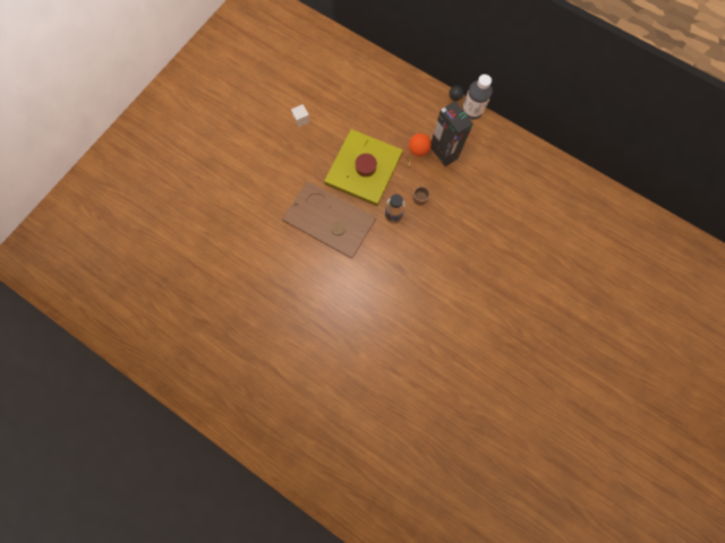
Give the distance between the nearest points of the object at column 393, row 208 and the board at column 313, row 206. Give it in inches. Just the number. 0.9
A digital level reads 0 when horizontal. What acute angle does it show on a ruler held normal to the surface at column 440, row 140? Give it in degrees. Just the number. 0
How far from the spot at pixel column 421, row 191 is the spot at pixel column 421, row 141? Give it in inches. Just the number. 4.8
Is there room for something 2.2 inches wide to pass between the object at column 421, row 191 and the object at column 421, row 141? Yes
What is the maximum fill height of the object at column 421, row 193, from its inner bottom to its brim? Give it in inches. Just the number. 1.1
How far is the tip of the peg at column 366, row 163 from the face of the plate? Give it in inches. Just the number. 0.9
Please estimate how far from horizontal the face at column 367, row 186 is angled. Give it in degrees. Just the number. 0
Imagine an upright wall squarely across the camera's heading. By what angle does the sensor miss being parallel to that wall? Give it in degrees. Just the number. 76
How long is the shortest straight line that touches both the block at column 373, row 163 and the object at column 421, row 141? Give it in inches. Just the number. 0.7
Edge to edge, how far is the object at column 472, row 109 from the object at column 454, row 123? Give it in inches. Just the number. 3.7
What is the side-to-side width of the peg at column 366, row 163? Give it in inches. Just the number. 2.2
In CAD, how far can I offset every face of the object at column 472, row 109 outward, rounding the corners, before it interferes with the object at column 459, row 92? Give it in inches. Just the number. 0.5
